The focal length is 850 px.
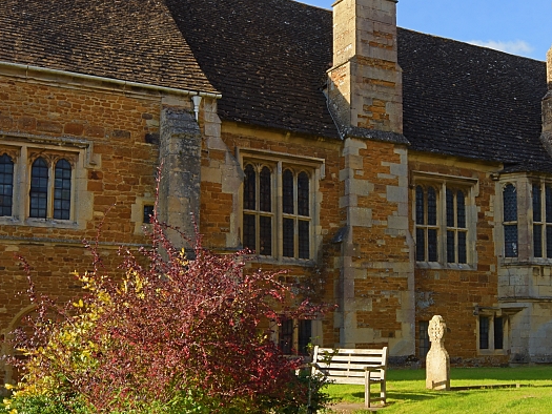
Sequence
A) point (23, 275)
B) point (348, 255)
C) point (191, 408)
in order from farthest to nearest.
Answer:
point (348, 255) > point (23, 275) > point (191, 408)

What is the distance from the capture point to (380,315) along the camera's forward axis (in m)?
21.8

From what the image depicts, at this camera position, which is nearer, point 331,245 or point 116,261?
point 116,261

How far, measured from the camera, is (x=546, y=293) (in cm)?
2466

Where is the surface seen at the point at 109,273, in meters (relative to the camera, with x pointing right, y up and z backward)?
(-3.51, -1.43, -18.39)

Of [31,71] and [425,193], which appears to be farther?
[425,193]

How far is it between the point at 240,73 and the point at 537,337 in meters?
11.5

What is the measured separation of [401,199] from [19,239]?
9917 mm

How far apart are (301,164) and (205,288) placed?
44.7 feet

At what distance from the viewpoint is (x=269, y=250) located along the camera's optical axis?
2174 centimetres

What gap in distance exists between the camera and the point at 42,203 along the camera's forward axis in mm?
18596

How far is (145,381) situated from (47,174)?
36.9 feet

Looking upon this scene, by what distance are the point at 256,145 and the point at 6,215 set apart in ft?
20.5

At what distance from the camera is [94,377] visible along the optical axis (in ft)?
28.8

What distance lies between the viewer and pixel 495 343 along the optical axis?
24.9m

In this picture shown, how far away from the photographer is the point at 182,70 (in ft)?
66.0

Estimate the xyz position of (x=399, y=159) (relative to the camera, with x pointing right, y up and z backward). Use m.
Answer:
(3.34, 1.30, -22.89)

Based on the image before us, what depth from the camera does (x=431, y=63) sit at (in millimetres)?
27702

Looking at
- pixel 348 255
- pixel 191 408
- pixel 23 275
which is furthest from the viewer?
pixel 348 255

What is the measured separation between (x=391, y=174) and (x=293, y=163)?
2768 mm

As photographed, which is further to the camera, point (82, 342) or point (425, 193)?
point (425, 193)

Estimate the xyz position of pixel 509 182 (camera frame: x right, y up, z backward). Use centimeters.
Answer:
(703, 75, -2513)

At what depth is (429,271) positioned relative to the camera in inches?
933
